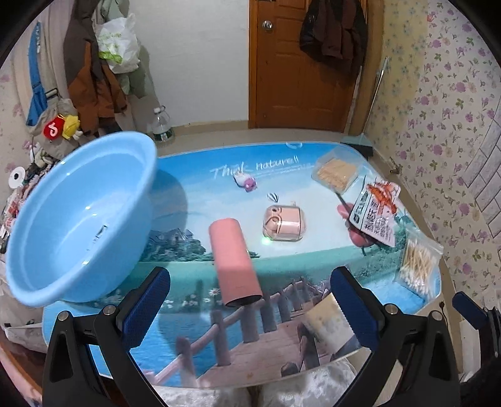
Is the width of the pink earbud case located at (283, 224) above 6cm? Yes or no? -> No.
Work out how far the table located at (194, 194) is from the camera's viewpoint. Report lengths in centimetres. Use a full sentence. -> The camera sees the table located at (194, 194) at a depth of 27.2cm.
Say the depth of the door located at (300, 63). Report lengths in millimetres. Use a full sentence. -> The range from the camera to the door located at (300, 63) is 1112mm.
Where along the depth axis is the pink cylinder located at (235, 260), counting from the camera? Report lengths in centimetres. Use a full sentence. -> The z-distance from the camera to the pink cylinder located at (235, 260) is 17.3cm.
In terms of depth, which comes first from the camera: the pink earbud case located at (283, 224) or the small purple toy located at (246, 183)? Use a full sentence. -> Comparing the pink earbud case located at (283, 224) and the small purple toy located at (246, 183), the smaller distance from the camera belongs to the pink earbud case.
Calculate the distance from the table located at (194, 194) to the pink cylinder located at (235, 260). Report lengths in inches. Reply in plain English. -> Straight-line distance, the table located at (194, 194) to the pink cylinder located at (235, 260): 5.4in.
